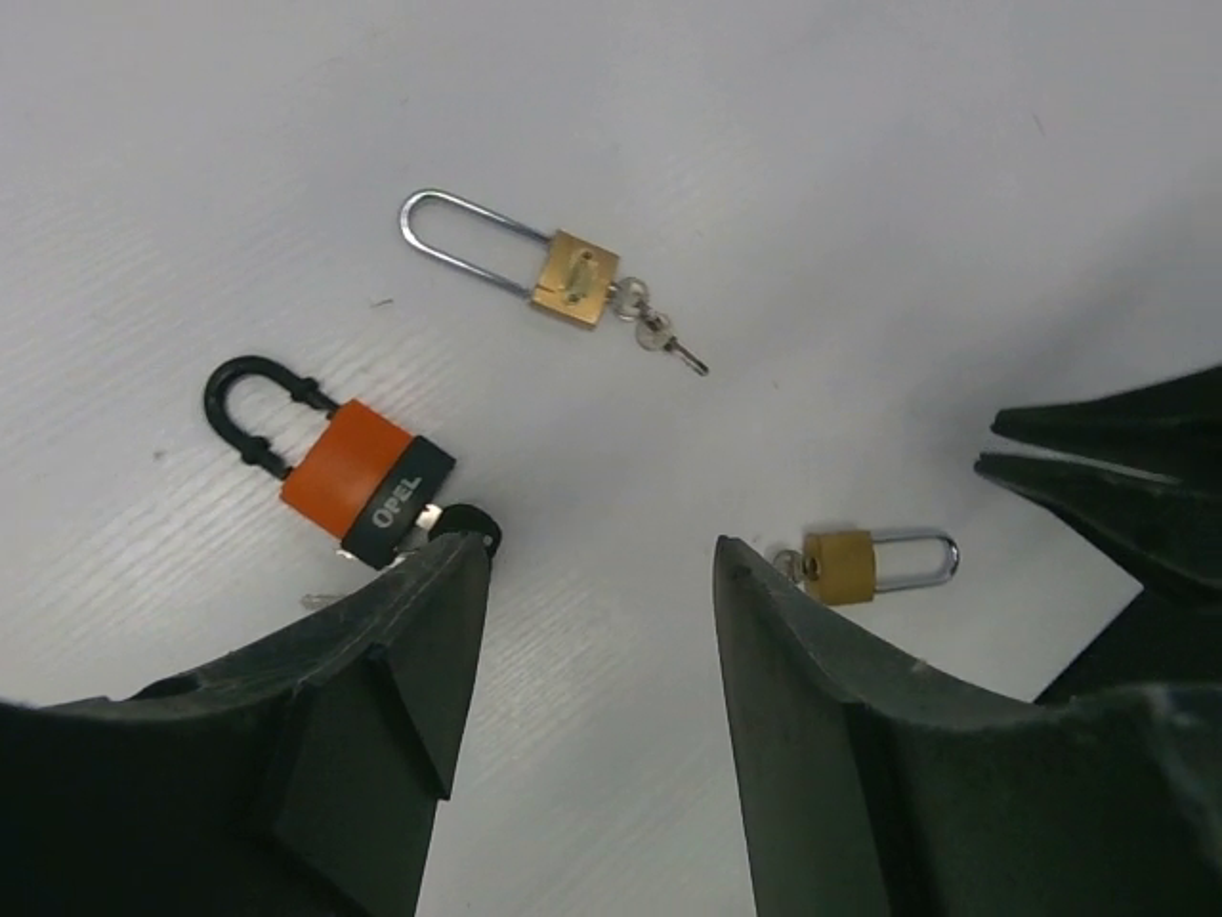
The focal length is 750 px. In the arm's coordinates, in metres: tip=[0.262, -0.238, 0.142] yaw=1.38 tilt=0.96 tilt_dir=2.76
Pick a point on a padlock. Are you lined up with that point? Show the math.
Padlock: pixel (371, 476)
Going straight down, the gripper lands at: (516, 524)
Error right in the picture ≈ -0.050 m
Error up in the picture ≈ 0.017 m
Picture right, in the arm's axes = (cos(yaw), sin(yaw)) = (cos(1.38), sin(1.38)) = (0.190, 0.982)
Picture up, in the arm's axes = (-sin(yaw), cos(yaw)) = (-0.982, 0.190)
Move = error right · picture right + error up · picture up = -0.050 · (0.190, 0.982) + 0.017 · (-0.982, 0.190) = (-0.026, -0.046) m
New position = tip + move = (0.262, -0.238) + (-0.026, -0.046) = (0.236, -0.284) m
Length of the move = √((-0.026)² + (-0.046)²) = 0.053 m
Lined up (within 0.02 m)? 0.053 ≥ 0.02, so no
